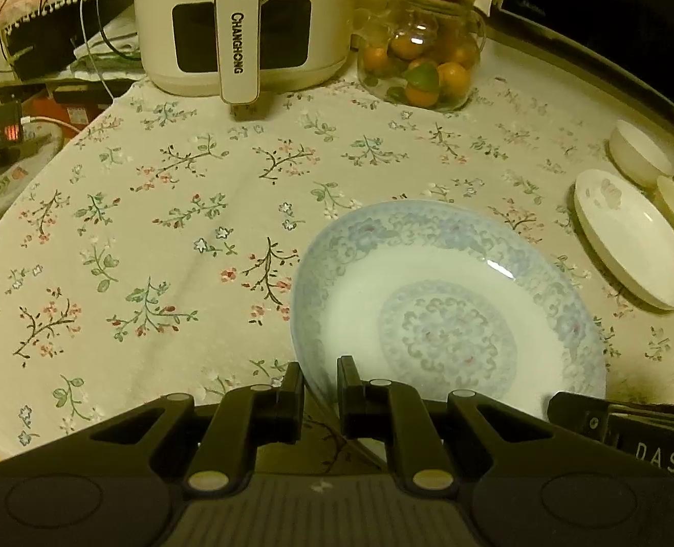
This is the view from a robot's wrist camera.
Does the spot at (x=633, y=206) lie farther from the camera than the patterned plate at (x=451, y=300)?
yes
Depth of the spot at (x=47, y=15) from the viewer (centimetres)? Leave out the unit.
48.2
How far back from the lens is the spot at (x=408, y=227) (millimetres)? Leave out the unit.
226
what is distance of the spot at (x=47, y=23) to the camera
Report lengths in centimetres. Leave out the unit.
50.3
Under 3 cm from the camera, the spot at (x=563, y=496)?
no
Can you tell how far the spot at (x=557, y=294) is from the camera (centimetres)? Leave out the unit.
20.4
